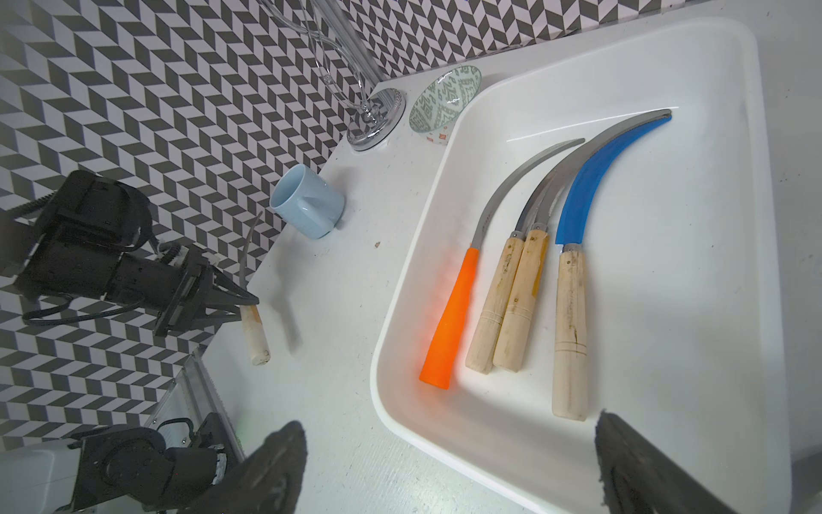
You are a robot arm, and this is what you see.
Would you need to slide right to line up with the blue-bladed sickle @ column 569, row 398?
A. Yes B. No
A

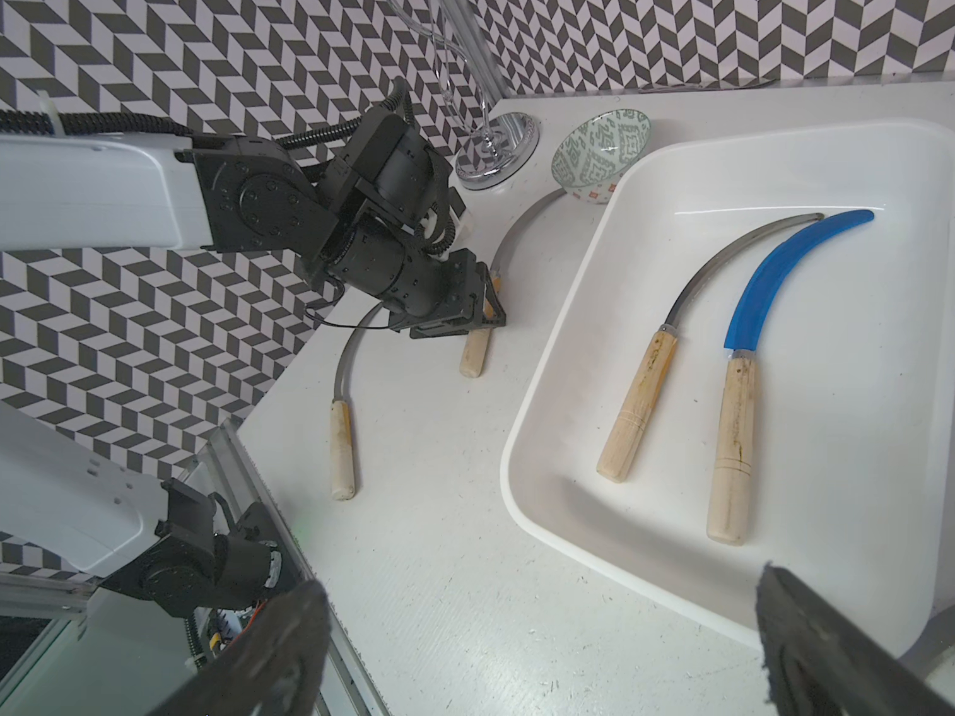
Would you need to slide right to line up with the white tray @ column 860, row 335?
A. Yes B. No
A

